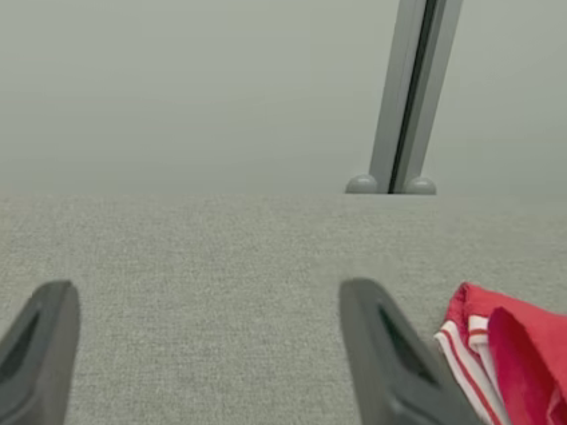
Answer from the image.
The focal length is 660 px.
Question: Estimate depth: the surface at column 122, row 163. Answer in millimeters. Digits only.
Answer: 797

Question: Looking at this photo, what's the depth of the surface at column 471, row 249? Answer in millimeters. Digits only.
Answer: 418

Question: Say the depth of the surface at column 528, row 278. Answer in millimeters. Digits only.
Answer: 390

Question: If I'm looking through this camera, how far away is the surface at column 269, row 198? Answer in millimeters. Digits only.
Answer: 466

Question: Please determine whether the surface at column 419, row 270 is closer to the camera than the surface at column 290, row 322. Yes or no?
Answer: no

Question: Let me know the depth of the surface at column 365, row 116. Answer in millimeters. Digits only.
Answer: 812

